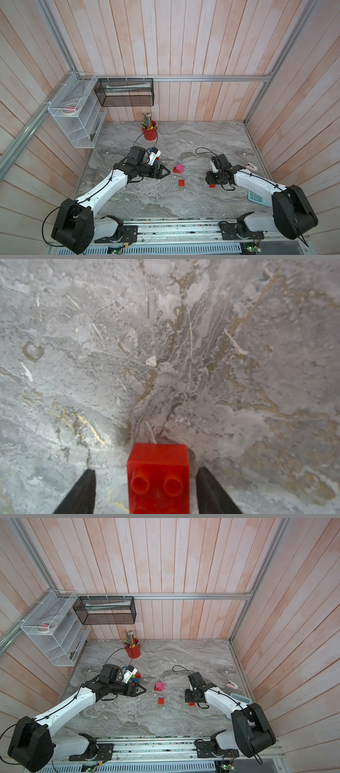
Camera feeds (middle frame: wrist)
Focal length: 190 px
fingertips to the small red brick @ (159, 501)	0.5 in
